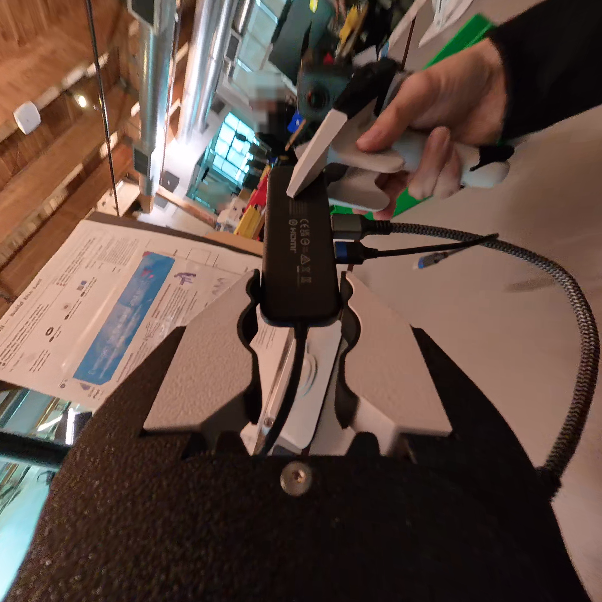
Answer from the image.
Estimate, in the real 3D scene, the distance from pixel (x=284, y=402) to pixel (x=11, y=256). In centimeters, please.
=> about 600.8 cm
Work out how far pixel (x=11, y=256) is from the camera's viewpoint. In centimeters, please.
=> about 400.6 cm
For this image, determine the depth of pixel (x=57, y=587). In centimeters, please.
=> about 3.9 cm
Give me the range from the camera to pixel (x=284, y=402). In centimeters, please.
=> about 11.9 cm
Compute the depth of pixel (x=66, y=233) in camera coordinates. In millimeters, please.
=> about 4446 mm
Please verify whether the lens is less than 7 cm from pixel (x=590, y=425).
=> nope
